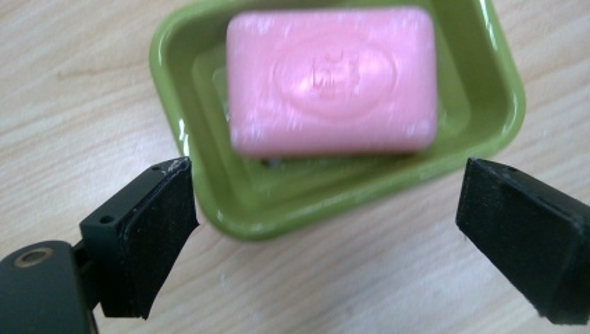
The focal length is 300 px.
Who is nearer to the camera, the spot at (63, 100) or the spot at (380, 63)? the spot at (380, 63)
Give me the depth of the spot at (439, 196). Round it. 15 centimeters
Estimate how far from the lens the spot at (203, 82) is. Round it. 13 centimeters
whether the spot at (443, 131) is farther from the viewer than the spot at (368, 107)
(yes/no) yes
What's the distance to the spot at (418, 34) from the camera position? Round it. 10 centimeters
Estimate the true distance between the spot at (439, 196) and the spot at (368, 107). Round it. 7 centimeters
